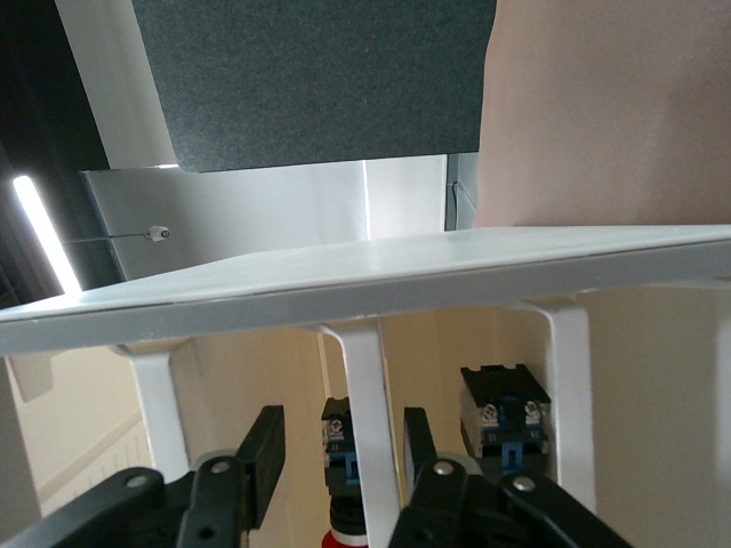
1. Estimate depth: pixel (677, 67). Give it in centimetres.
Approximately 21.2 cm
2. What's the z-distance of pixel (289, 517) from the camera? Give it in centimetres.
Approximately 24.0 cm
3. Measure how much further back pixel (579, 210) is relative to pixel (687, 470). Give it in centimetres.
Approximately 12.5 cm
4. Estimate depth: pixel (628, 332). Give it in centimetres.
Approximately 22.2 cm
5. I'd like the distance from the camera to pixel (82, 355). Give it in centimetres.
Approximately 18.8 cm
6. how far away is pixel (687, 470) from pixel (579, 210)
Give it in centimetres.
Approximately 18.4 cm
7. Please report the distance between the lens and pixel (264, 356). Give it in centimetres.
Approximately 22.4 cm
